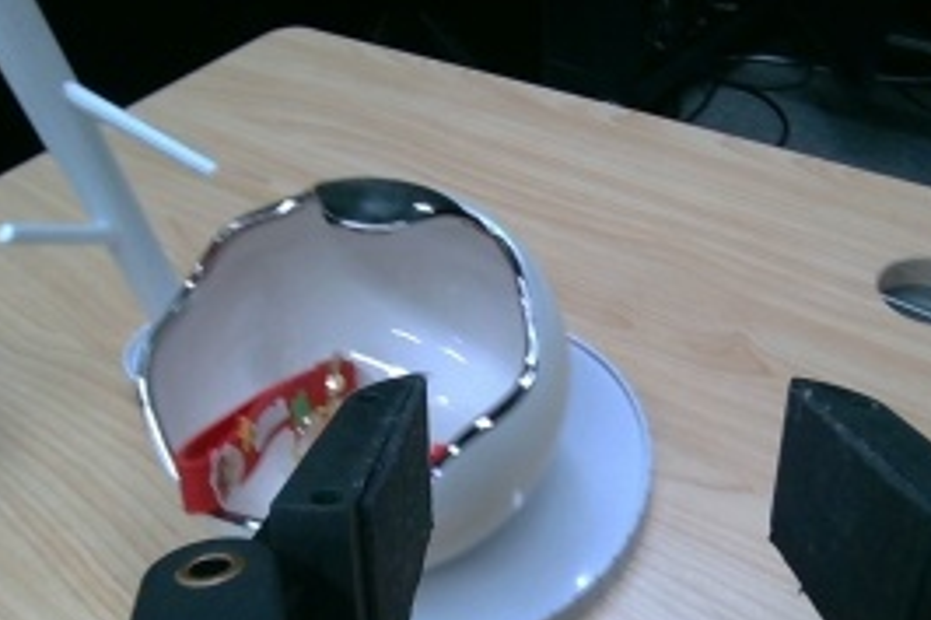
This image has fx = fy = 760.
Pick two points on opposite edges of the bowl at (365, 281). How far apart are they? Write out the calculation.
Real size ≈ 13.9 cm
Edge pixels: (158, 319), (565, 405)
Size in the image = √((565 - 158)² + (405 - 319)²) = 416 px
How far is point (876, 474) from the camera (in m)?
0.08
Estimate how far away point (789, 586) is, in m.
0.27
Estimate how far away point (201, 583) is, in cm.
6.6
